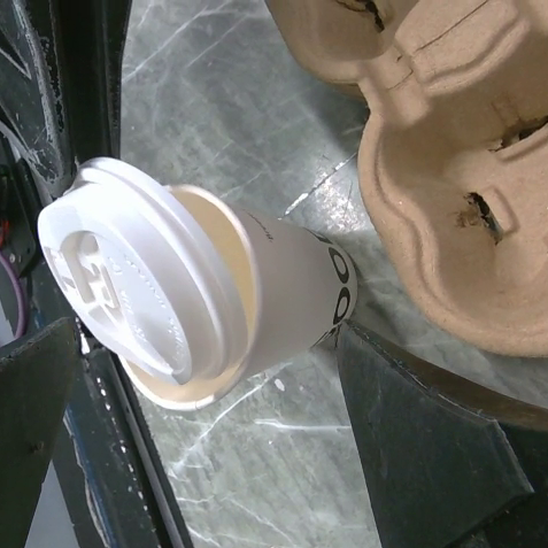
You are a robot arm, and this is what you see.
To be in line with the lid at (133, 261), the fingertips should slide 20 millimetres to the left.
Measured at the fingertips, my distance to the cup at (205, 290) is 24 millimetres.
